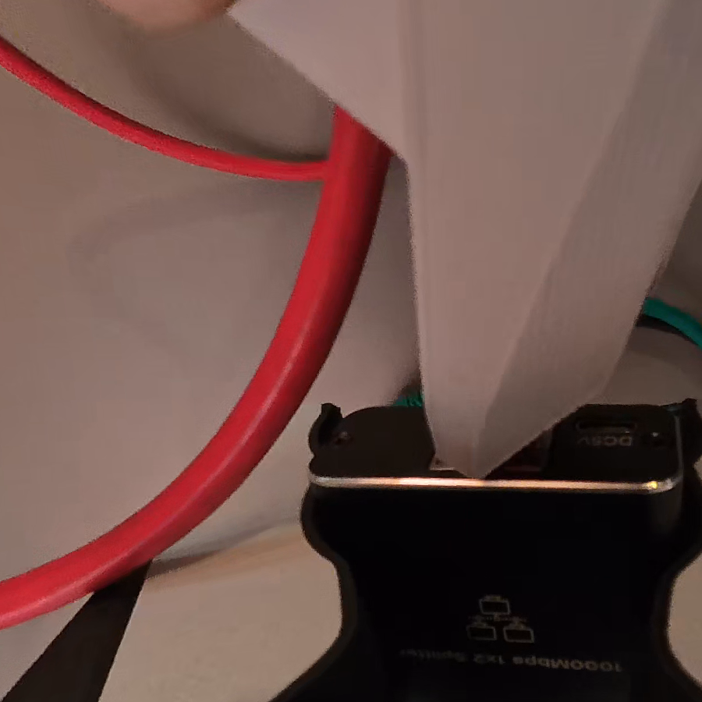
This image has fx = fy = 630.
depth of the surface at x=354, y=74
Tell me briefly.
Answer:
The distance from the camera to the surface at x=354, y=74 is 0.049 metres.
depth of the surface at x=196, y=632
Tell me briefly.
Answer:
The distance from the camera to the surface at x=196, y=632 is 0.077 metres.
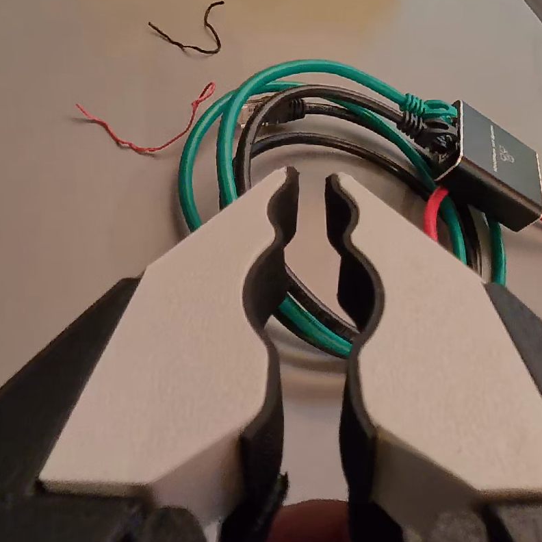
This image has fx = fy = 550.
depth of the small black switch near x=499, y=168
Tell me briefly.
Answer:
The distance from the camera to the small black switch near x=499, y=168 is 0.266 metres.
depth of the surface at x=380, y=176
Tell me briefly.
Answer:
The distance from the camera to the surface at x=380, y=176 is 0.293 metres.
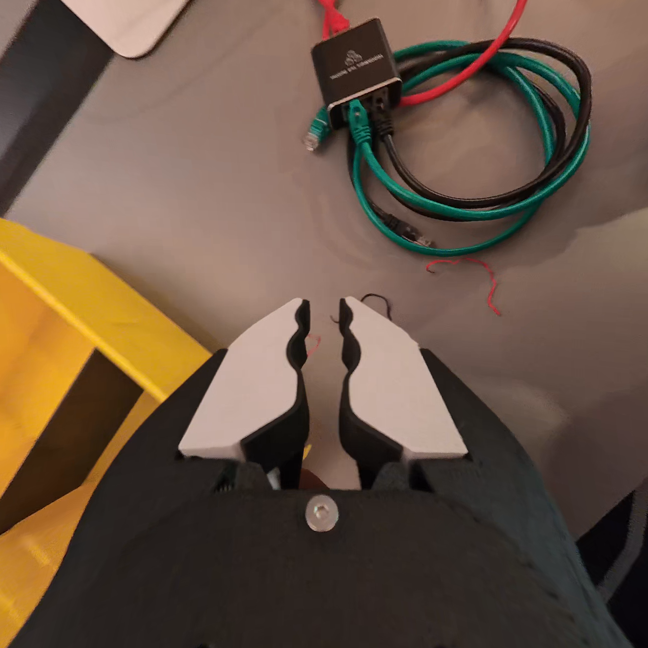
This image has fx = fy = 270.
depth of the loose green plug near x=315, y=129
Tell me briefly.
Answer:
The distance from the camera to the loose green plug near x=315, y=129 is 0.219 metres.
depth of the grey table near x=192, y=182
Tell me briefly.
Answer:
The distance from the camera to the grey table near x=192, y=182 is 0.251 metres.
